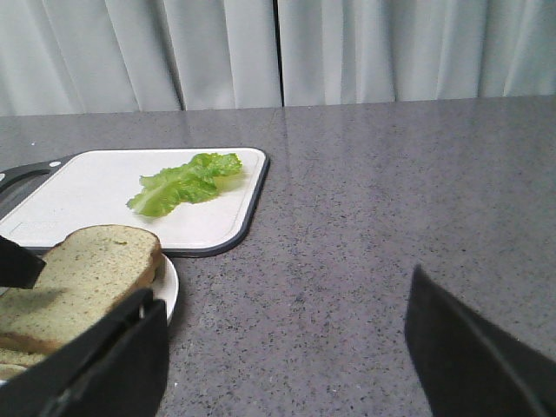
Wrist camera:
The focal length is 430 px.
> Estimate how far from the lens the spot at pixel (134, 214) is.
511mm
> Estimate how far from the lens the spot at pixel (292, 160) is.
606mm
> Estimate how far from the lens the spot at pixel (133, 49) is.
764mm
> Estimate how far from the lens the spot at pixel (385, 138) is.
639mm
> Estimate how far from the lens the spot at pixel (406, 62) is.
733mm
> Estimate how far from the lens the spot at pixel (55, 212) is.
529mm
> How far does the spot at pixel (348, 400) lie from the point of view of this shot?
293mm
